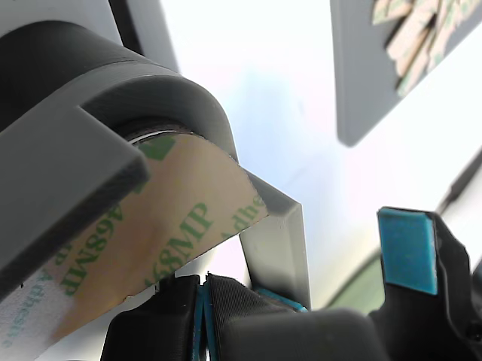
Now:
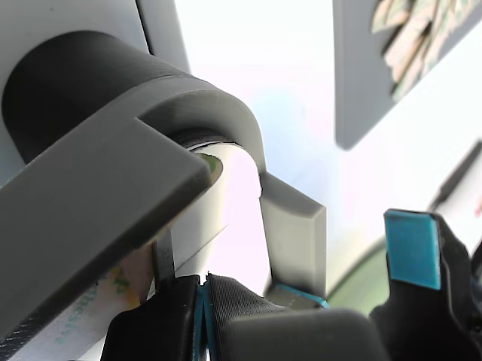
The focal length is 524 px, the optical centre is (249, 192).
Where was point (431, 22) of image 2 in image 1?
[436, 14]
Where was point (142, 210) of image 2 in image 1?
[69, 205]
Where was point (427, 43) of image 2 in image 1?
[432, 36]
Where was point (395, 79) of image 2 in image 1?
[400, 73]
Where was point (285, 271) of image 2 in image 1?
[263, 274]
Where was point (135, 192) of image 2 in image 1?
[64, 185]
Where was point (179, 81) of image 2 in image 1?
[132, 67]
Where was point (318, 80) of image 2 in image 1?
[316, 74]
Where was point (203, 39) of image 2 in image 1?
[189, 30]
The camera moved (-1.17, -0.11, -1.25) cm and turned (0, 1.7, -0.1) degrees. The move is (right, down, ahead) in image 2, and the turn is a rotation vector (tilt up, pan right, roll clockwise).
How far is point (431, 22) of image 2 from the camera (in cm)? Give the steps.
Same point in image 1: (436, 14)
Lens distortion: too large to triangulate
Depth by eye ≈ 38.4 cm
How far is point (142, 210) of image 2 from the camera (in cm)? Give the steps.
Same point in image 1: (69, 205)
Lens distortion: too large to triangulate
Depth by eye ≈ 8.7 cm
